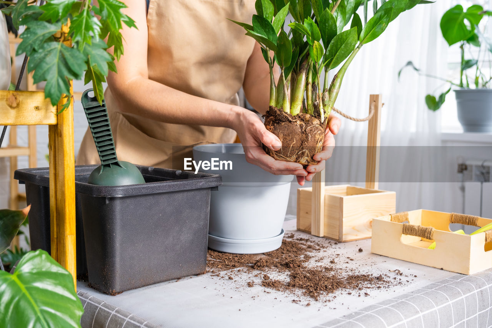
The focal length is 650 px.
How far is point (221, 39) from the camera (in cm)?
141.3
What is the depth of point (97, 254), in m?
0.99
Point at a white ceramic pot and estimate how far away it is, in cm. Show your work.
Pixel: (244, 202)
Edges: (223, 144), (261, 252)
Size in pixels = √((261 − 223)² + (252 − 144)²) = 114 px
Real size ≈ 21.1 cm
Distance = focal length × real size / size in pixels = 650 × 21.1 / 114 = 120.3 cm
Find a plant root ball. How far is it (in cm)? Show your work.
Pixel: (295, 136)
Edges: (265, 115), (319, 152)
Size in pixels = √((319 − 265)² + (152 − 115)²) = 65 px
Real size ≈ 11.7 cm
Distance = focal length × real size / size in pixels = 650 × 11.7 / 65 = 117.0 cm
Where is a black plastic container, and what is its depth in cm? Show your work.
Pixel: (135, 224)
Edges: (30, 214), (207, 232)
Size in pixels = √((207 − 30)² + (232 − 214)²) = 178 px
Real size ≈ 27.5 cm
Distance = focal length × real size / size in pixels = 650 × 27.5 / 178 = 100.4 cm
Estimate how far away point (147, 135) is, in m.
1.47
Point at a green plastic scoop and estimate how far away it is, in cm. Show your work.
Pixel: (107, 149)
Edges: (85, 90), (121, 185)
Size in pixels = √((121 − 85)² + (185 − 90)²) = 102 px
Real size ≈ 15.5 cm
Distance = focal length × real size / size in pixels = 650 × 15.5 / 102 = 98.8 cm
